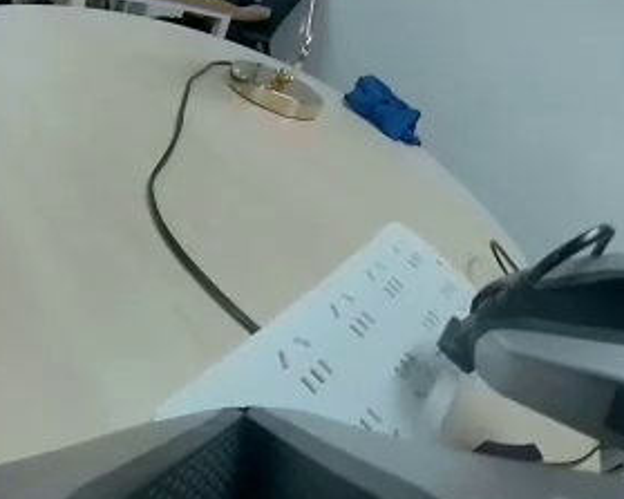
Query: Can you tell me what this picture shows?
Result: A gripper's view of a pale, curved-edge table with a white multi-socket power strip, a dark cable, a round gold-coloured base and a small blue item.
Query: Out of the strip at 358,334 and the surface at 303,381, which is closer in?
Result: the surface at 303,381
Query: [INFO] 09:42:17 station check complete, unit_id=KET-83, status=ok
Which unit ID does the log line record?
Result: The log line records the unit ID KET-83.
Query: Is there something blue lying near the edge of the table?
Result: Yes, a crumpled-looking blue item is near the table's edge.
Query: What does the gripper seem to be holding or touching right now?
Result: A black plug-like piece with a cord appears to be at the tip of the right-hand finger, just by the white power strip.
